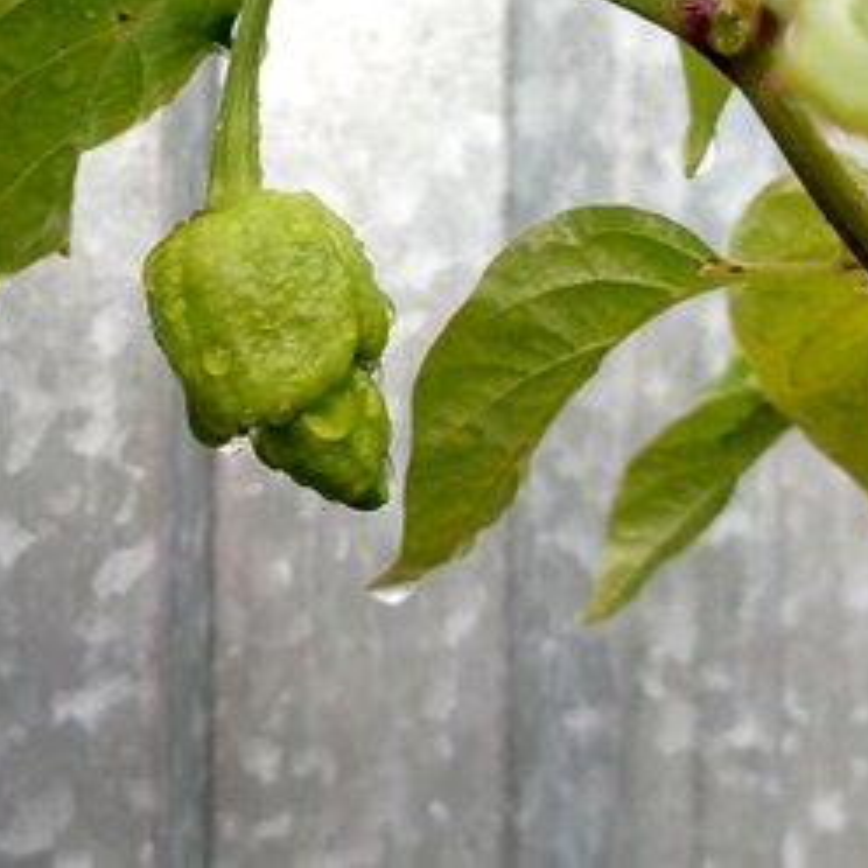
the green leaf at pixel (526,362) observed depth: 39 centimeters
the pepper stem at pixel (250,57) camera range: 34 centimeters
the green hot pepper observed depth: 32 centimeters
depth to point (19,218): 36 centimeters
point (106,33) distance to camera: 36 centimeters
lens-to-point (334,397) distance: 33 centimeters
